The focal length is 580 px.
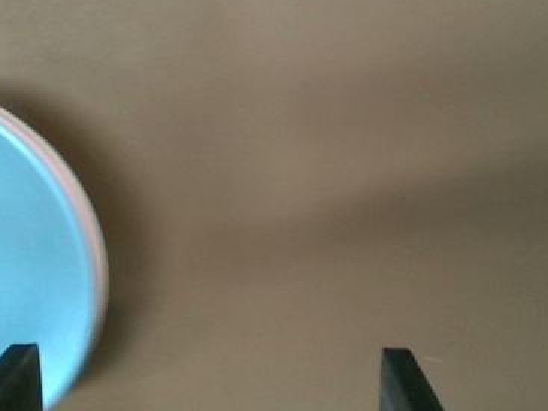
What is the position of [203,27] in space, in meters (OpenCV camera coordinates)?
(-0.036, -0.091, 0.289)

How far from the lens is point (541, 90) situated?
29.0 centimetres

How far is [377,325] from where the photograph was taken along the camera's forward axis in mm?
331

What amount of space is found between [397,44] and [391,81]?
1.9 centimetres

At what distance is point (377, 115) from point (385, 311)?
109 millimetres

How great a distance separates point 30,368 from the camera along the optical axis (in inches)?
5.76

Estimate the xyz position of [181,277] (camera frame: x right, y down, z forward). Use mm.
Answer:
(-52, 40, 329)

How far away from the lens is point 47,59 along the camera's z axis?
29.7 centimetres

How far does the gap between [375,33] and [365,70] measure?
1.9 cm

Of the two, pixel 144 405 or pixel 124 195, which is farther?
pixel 144 405

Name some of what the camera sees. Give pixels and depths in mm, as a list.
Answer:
- pink plate [90, 238]: 290 mm

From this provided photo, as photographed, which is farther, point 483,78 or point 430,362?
point 430,362

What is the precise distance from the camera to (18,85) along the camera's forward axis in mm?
302

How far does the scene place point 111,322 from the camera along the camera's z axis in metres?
0.340

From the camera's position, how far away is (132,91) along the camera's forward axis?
30.0 centimetres

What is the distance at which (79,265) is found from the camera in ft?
0.944

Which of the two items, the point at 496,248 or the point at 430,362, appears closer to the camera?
the point at 496,248

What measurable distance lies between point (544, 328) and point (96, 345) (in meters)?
0.253
